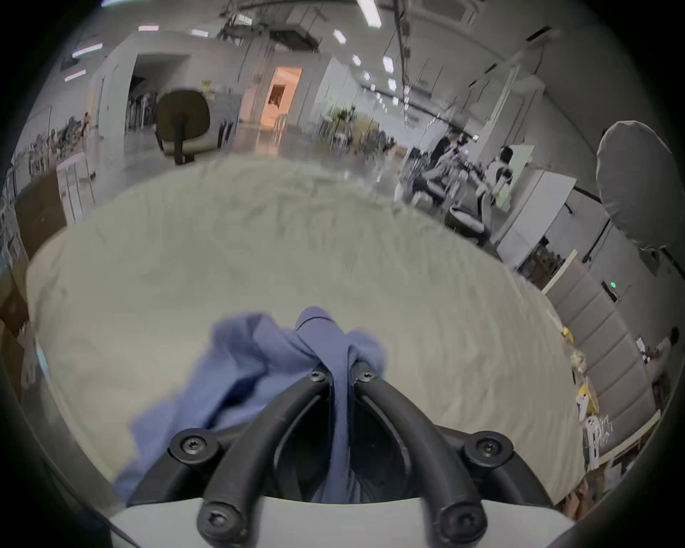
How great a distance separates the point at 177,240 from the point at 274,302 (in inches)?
9.24

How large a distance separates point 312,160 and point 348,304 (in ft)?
12.33

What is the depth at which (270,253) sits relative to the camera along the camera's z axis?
1.215 ft

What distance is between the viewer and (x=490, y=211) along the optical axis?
228.7 cm

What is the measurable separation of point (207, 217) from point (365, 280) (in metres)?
0.38

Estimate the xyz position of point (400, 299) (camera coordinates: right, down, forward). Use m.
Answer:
(0.120, 0.053, 0.413)

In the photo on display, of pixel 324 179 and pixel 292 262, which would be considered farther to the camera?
pixel 324 179

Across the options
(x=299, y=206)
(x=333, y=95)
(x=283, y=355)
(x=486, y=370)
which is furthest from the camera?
(x=333, y=95)

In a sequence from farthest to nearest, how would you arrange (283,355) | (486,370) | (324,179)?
(324,179), (486,370), (283,355)

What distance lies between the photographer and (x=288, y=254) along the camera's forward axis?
1.270ft

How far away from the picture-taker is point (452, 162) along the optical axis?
3230 mm

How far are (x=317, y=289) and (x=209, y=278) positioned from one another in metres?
0.18

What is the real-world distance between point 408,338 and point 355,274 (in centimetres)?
16.5

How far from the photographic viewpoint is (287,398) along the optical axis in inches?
2.78

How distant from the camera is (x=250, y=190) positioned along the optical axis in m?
0.53

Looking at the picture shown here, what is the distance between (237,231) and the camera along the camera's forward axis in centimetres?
38.2

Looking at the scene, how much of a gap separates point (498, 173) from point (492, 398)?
9.834 feet

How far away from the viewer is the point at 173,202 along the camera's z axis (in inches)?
14.54

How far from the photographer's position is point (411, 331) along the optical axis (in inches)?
14.05

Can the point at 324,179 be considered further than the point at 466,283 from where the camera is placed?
Yes

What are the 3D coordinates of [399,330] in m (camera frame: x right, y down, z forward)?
(0.101, 0.101, 0.346)

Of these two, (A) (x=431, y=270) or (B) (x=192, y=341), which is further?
(A) (x=431, y=270)

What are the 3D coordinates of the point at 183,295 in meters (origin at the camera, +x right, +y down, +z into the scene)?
(-0.234, 0.031, 0.238)
